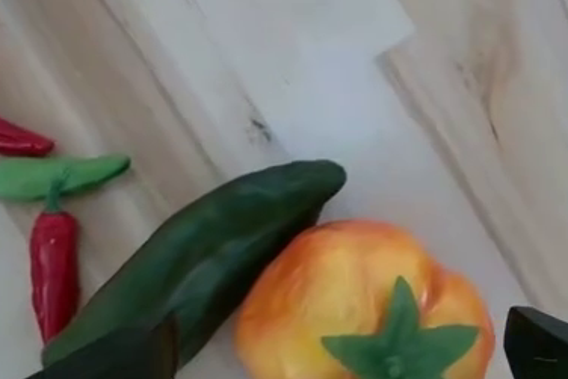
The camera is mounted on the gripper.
Would pushing the dark cucumber seen at x=192, y=268 away from the pepper seen at x=367, y=343 send it rightward in this image? Answer: no
Suppose the robot picks up the pepper seen at x=367, y=343, then the dark cucumber seen at x=192, y=268. Which way does its hand move between the picks, right or left? Answer: left
